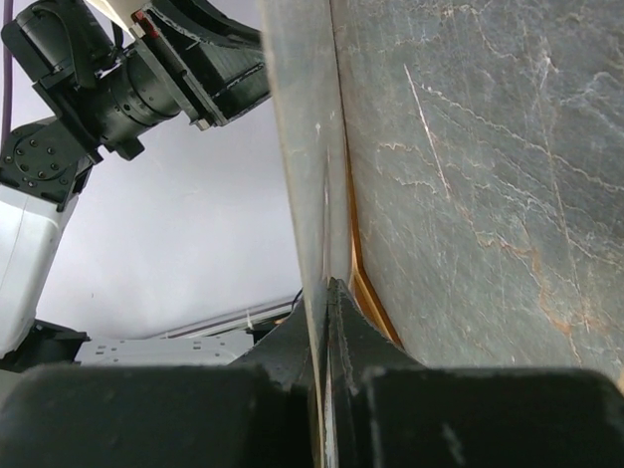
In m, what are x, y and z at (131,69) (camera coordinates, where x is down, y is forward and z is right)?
(-0.134, 0.355, -0.146)

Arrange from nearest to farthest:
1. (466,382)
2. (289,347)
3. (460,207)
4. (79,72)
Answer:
1. (466,382)
2. (289,347)
3. (460,207)
4. (79,72)

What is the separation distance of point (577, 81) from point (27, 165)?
414mm

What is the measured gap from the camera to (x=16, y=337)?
1.434 feet

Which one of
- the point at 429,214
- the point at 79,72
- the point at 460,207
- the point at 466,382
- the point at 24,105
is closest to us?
the point at 466,382

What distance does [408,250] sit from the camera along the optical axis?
28.4 cm

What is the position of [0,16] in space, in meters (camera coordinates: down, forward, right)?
(-0.249, 0.506, -0.356)

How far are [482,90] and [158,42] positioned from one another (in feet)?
0.88

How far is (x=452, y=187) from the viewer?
0.19 m

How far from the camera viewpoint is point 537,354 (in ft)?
0.51

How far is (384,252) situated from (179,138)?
0.42 metres

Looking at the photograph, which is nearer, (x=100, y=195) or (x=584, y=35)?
(x=584, y=35)

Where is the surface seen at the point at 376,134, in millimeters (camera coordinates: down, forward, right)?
(-66, 286, 44)

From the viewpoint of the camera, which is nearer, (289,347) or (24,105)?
(289,347)

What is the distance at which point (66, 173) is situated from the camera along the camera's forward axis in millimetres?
388

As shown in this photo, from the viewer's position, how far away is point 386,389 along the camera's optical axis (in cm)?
3.2

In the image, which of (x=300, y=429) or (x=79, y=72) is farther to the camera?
(x=79, y=72)

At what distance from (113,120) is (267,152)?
0.34m

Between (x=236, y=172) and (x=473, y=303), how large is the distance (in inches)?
22.17

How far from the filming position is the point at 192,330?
89.7 cm

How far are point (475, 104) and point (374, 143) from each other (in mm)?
143

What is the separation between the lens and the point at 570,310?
0.428ft

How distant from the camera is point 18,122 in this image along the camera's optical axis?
22.75 inches
